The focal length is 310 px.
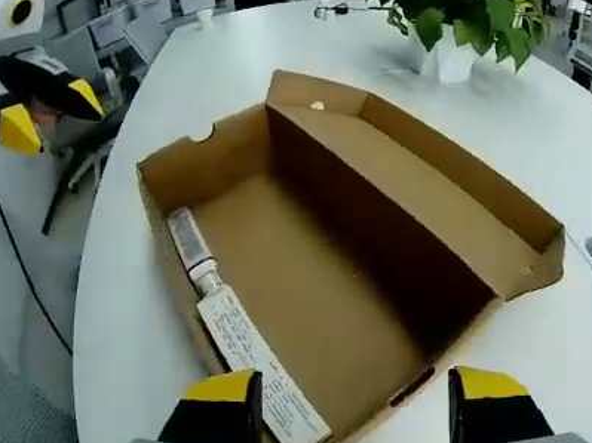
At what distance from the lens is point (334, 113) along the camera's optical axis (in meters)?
0.38

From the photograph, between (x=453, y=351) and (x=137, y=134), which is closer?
(x=453, y=351)

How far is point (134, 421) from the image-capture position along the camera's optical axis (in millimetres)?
203

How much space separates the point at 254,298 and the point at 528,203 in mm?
274

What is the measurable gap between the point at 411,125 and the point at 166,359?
35.8cm

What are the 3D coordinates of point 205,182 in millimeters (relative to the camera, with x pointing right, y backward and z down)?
(-101, -337, -43)

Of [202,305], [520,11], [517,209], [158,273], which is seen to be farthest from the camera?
[520,11]

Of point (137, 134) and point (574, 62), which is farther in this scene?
point (574, 62)

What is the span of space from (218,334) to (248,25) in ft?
3.74

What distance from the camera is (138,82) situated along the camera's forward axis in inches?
78.85

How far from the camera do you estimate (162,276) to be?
0.30m

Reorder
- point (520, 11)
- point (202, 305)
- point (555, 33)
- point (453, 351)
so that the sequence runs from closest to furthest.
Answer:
point (453, 351), point (202, 305), point (520, 11), point (555, 33)

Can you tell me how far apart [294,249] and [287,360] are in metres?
0.11

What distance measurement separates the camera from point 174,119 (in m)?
0.53

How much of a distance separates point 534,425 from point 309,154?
26.8 cm

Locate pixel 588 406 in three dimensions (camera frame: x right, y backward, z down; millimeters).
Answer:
(242, -142, 162)

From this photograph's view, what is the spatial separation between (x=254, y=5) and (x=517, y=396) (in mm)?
2878

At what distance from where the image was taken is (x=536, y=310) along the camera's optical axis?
0.710 feet

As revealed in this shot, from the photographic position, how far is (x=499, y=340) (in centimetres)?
20.8

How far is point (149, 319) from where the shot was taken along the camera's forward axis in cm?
26.9

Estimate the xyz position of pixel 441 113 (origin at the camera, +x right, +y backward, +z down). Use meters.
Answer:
(0.226, -0.442, -0.179)

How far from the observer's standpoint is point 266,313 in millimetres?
255

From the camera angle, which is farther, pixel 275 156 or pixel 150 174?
pixel 275 156
